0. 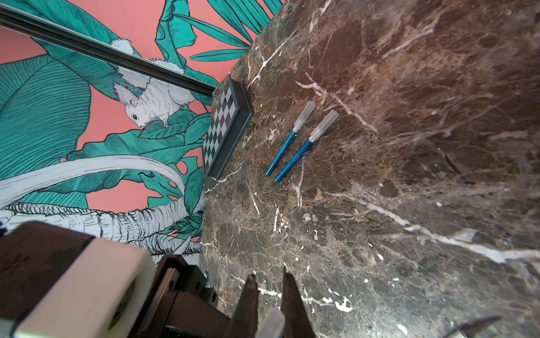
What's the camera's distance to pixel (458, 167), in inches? Its depth is about 5.7 inches.
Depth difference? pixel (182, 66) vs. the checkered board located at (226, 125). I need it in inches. By about 6.8 inches.
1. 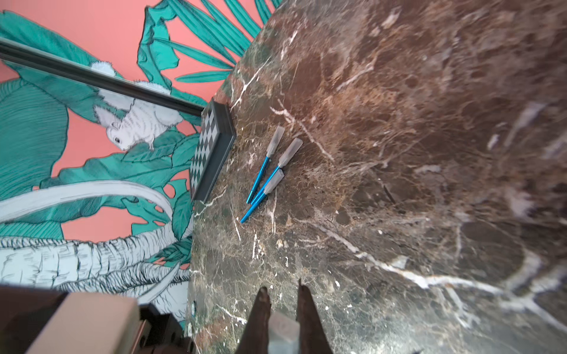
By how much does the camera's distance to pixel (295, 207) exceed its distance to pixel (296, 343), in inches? 7.2 inches farther.
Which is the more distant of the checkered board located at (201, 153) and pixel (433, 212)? The farther one is the checkered board located at (201, 153).
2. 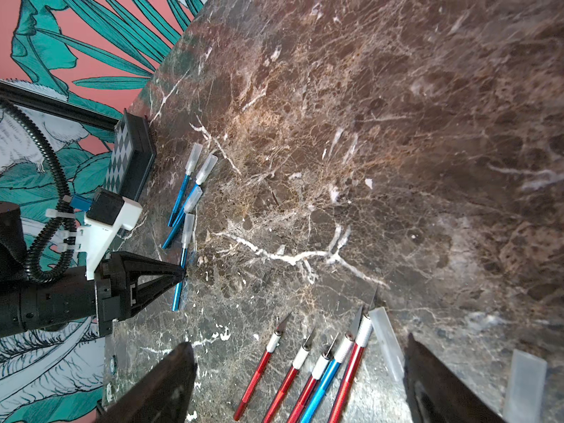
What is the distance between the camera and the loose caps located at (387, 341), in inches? It's roughly 5.8 inches from the lens.
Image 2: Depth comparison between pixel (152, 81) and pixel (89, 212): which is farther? That would be pixel (152, 81).
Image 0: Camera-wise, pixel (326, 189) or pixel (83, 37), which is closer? Pixel (326, 189), I think.
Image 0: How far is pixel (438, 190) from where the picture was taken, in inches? About 6.0 inches from the camera.
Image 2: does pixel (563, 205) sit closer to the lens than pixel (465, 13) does Yep
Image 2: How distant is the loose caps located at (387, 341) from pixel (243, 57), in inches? It's about 12.7 inches.
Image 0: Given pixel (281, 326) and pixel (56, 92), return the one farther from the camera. Pixel (56, 92) is further.
